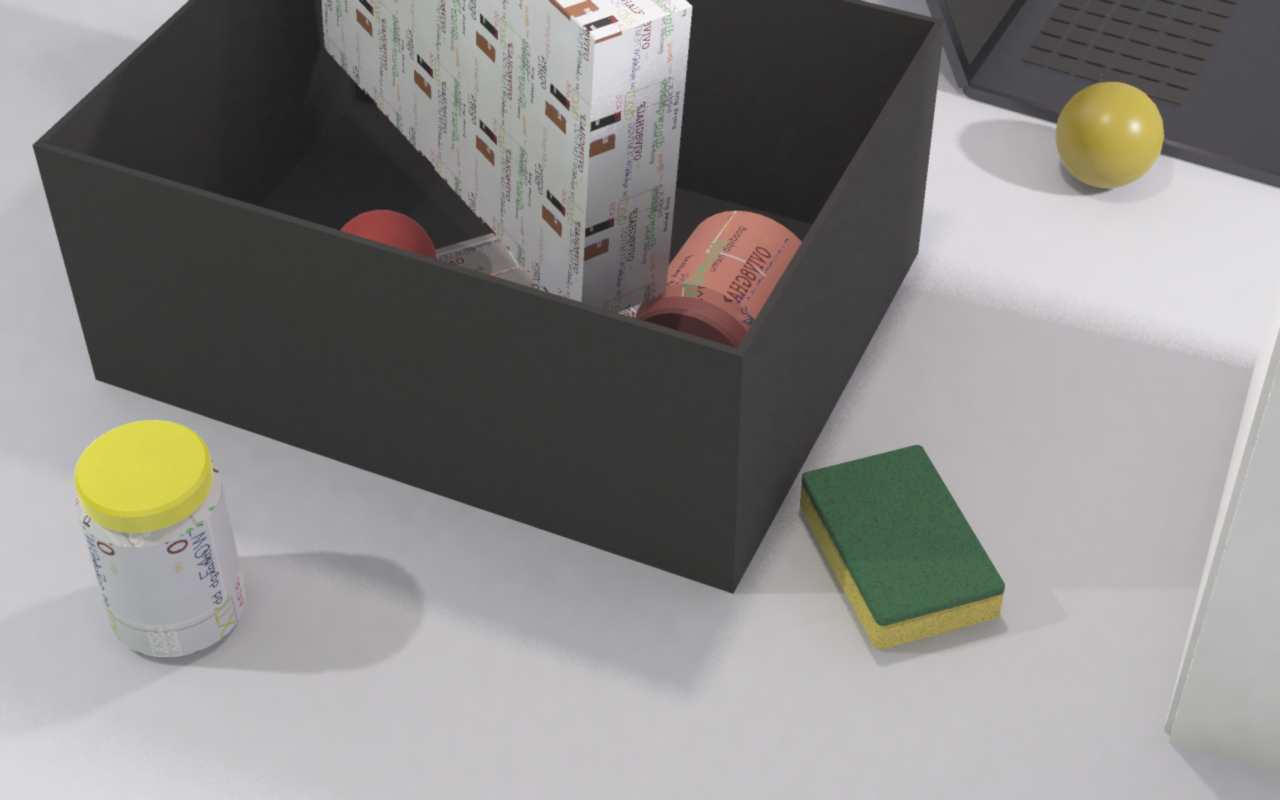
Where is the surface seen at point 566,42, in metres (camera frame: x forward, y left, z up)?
(0.973, 0.035, 0.171)

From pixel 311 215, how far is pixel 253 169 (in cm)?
4.6

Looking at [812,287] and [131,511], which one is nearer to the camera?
[131,511]

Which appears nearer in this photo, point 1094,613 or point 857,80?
point 1094,613

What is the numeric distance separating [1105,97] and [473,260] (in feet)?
1.323

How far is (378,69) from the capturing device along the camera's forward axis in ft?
3.875

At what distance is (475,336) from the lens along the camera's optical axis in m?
1.015

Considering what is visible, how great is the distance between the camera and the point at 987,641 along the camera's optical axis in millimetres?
1040

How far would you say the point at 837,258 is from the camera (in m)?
1.064

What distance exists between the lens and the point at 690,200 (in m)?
1.292

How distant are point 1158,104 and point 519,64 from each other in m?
0.516

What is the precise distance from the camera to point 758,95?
4.017ft

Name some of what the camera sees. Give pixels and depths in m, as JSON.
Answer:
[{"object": "ball", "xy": [1109, 135], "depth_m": 1.254}, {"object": "jar", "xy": [159, 538], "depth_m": 0.971}]

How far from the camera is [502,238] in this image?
112.1 cm

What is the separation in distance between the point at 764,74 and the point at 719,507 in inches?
12.36

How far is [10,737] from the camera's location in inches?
39.43

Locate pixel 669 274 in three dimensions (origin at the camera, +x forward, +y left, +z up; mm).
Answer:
(1117, -16, 69)

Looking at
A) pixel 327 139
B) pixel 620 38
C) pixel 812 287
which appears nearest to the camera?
pixel 620 38
